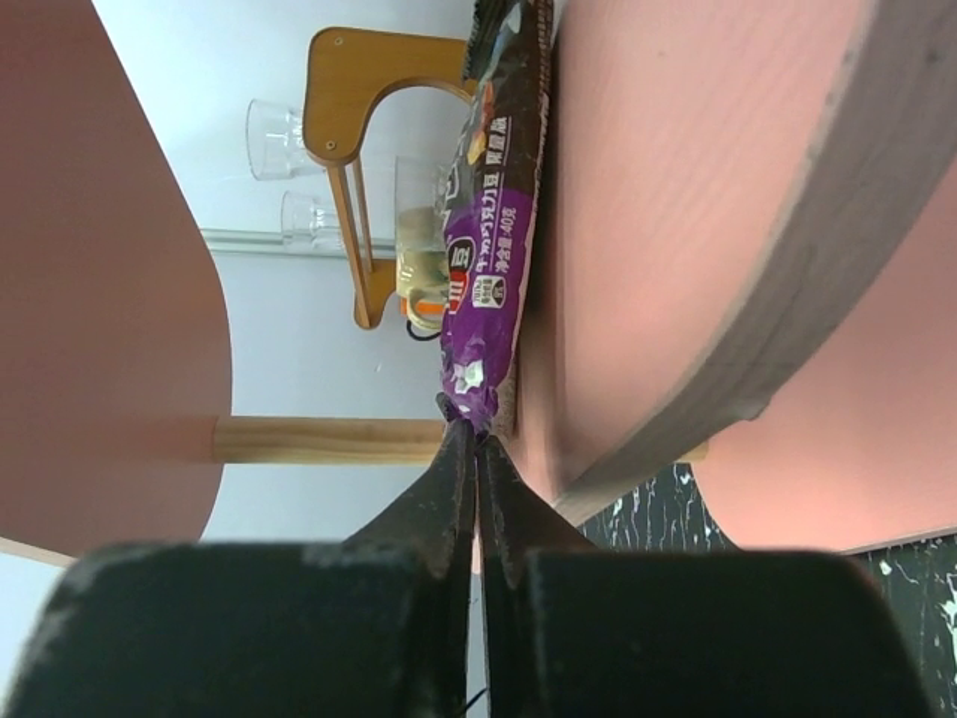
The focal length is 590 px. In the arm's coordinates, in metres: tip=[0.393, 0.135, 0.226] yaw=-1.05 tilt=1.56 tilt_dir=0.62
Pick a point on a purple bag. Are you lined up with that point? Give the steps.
Purple bag: at (497, 168)
Going straight down, the gripper lands at: (540, 445)
Gap right in the picture ≈ 0.043 m, ignoring height (the point only appears left of the landing spot because of the viewpoint)
Gap up in the picture ≈ 0.054 m
Picture right, in the arm's axes = (cos(yaw), sin(yaw)) = (cos(-1.05), sin(-1.05)) = (0.498, -0.867)
Picture up, in the arm's axes = (-sin(yaw), cos(yaw)) = (0.867, 0.498)
Move = gap right · picture right + gap up · picture up = 0.043 · (0.498, -0.867) + 0.054 · (0.867, 0.498) = (0.068, -0.010) m
New position = tip + move = (0.393, 0.135) + (0.068, -0.010) = (0.461, 0.125) m
Length of the move = √(0.068² + (-0.010)²) = 0.069 m
Lined up (within 0.02 m)? 0.069 ≥ 0.02, so no
